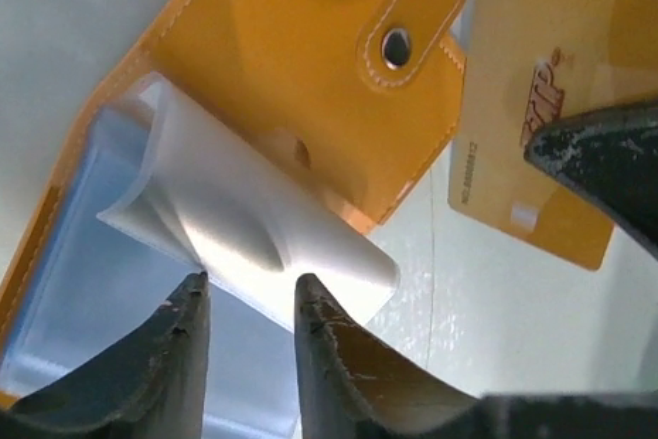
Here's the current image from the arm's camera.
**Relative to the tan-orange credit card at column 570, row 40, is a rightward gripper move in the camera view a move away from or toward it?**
Toward.

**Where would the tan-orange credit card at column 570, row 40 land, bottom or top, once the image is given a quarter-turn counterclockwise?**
Top.

